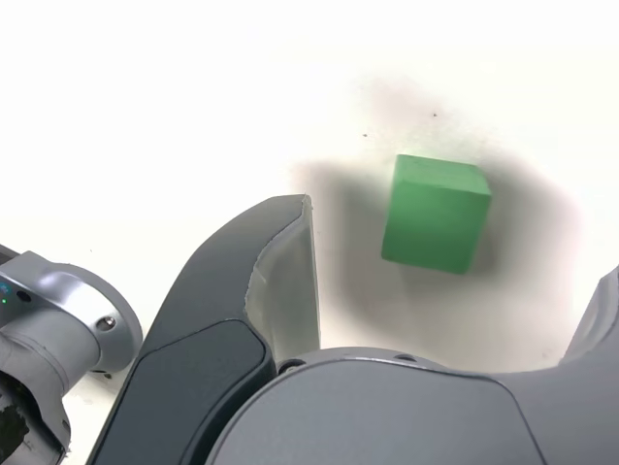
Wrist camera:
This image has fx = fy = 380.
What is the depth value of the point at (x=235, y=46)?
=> Somewhere near 0.189 m.
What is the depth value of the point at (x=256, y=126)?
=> Somewhere near 0.205 m.
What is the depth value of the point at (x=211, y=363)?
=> Somewhere near 0.068 m.
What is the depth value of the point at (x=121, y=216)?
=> Somewhere near 0.256 m.
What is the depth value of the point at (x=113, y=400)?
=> Somewhere near 0.362 m.
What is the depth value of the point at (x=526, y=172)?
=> Somewhere near 0.183 m.
